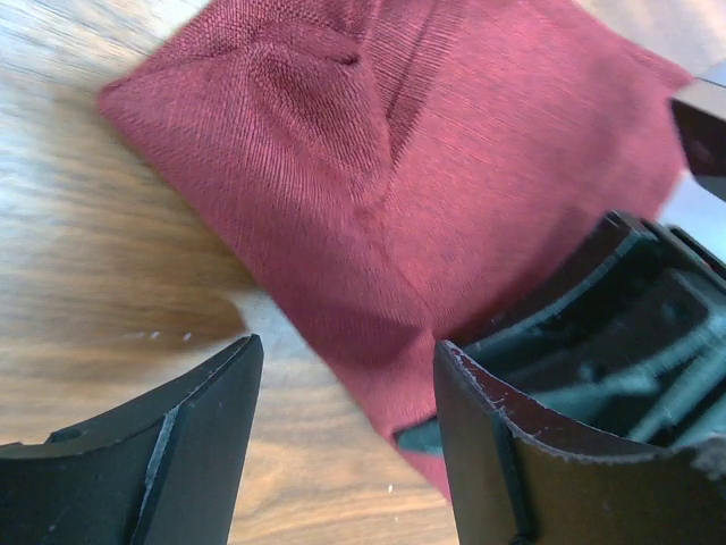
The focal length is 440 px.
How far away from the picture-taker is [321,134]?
135 millimetres

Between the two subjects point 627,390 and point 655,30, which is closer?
point 627,390

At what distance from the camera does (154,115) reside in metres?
0.11

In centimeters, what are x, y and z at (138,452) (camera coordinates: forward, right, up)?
(6.8, -3.6, -2.7)

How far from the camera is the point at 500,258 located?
19.8 cm

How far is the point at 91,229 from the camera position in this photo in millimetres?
121

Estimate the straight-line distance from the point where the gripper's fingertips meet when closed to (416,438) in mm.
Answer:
60

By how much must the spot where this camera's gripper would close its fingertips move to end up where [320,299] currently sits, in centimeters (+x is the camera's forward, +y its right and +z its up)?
(0.8, -0.9, 1.6)

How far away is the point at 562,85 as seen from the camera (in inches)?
6.75

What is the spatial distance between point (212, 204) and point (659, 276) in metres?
0.15

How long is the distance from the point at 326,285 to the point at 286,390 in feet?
0.17

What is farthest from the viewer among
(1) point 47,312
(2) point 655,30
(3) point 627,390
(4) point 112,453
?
(2) point 655,30

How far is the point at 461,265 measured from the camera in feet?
0.62

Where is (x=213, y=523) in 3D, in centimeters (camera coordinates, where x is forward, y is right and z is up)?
(10.2, -3.7, -5.8)

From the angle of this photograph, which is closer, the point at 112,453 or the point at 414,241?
the point at 112,453

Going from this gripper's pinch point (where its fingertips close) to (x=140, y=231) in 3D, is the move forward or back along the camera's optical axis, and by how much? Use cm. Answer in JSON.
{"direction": "back", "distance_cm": 2.1}

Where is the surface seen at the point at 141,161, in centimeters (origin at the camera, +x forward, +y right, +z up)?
(12.0, -6.3, 3.1)

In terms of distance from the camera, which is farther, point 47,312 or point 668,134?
point 668,134

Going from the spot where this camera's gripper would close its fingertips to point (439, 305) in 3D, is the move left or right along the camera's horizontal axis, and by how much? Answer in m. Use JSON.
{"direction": "right", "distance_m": 0.038}

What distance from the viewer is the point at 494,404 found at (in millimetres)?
90

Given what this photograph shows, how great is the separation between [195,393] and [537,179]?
0.16 m

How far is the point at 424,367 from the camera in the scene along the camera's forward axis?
0.18 metres

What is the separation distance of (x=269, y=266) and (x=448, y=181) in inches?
2.93

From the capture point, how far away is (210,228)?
0.14m

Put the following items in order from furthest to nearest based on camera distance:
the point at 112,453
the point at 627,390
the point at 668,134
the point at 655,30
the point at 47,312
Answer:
the point at 668,134
the point at 655,30
the point at 627,390
the point at 47,312
the point at 112,453

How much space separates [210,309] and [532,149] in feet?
0.45

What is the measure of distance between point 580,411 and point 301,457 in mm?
118
